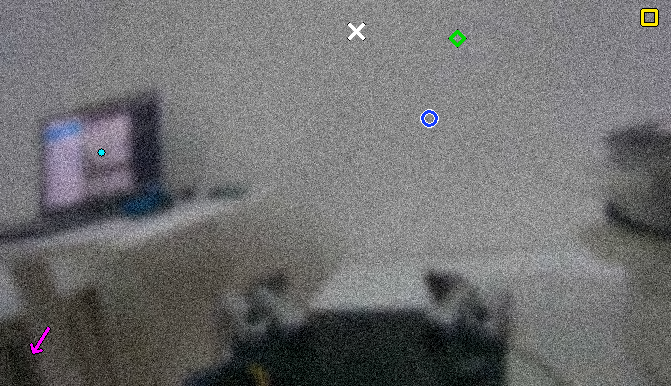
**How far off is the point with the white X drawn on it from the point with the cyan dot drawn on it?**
60.4 centimetres.

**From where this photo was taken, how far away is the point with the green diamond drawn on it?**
62.5 centimetres.

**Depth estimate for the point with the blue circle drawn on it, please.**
66.6 centimetres.

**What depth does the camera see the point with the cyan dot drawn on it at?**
74.6 centimetres.

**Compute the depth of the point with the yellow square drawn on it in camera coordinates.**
54.3 centimetres.

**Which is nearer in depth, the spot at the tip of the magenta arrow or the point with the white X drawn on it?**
The point with the white X drawn on it.

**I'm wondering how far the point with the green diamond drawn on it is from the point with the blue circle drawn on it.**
14.9 centimetres.

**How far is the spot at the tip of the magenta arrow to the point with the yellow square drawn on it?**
148.8 centimetres.

